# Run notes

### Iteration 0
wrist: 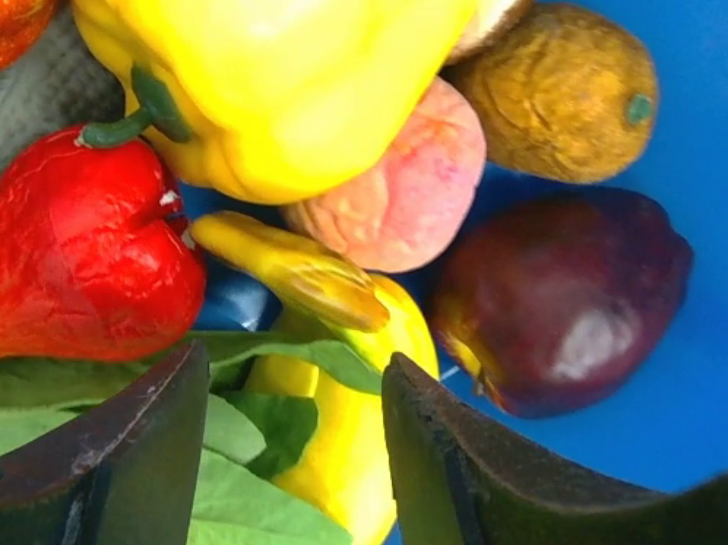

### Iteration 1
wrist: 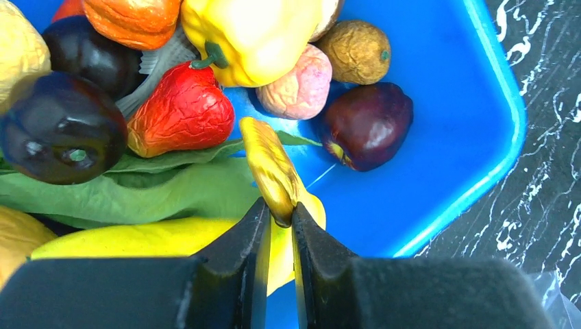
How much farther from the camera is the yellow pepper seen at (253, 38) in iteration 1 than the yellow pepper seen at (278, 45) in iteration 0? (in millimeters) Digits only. 56
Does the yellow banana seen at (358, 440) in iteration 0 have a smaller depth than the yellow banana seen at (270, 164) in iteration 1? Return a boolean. False
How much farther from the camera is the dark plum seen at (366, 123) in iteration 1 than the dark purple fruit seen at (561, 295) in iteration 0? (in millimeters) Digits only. 52
